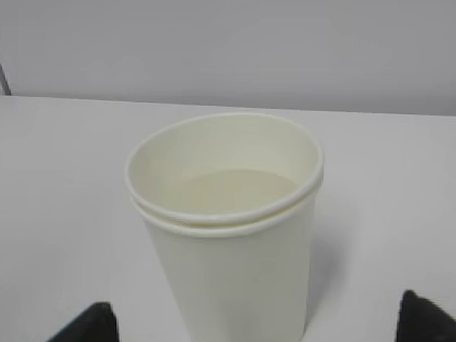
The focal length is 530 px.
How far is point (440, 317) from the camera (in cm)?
10.4
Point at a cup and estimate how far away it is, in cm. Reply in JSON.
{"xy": [224, 185], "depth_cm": 23.1}
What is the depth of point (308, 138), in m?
0.204
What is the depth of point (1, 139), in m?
0.425
